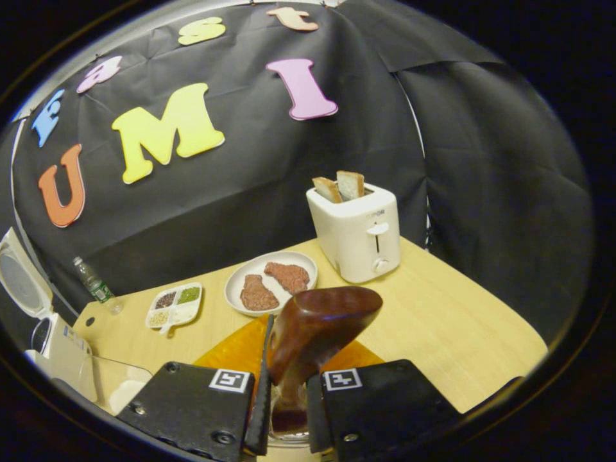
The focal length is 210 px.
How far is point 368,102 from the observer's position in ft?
2.012

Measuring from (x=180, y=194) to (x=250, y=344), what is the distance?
1.911 ft

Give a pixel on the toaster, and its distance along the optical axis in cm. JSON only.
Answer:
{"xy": [356, 231], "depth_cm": 30.2}

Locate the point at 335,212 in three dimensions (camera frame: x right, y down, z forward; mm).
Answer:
(42, -31, 308)

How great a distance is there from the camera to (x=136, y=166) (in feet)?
1.454

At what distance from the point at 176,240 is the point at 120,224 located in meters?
0.217

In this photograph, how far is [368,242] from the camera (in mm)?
310

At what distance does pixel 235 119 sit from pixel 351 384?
27.19 inches

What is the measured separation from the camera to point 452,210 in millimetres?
704

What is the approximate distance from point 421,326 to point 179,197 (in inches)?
26.52

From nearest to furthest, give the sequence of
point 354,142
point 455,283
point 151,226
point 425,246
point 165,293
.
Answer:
point 455,283
point 165,293
point 151,226
point 354,142
point 425,246

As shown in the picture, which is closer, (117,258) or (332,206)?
(332,206)

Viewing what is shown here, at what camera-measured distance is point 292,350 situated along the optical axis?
6.1 cm

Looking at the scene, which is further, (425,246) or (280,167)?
(425,246)

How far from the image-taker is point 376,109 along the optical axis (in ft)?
2.062

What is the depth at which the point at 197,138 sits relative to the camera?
0.501 m

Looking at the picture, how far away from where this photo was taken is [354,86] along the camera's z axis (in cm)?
58.4

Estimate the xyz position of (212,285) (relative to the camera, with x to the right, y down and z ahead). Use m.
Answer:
(-0.236, 0.155, 0.463)
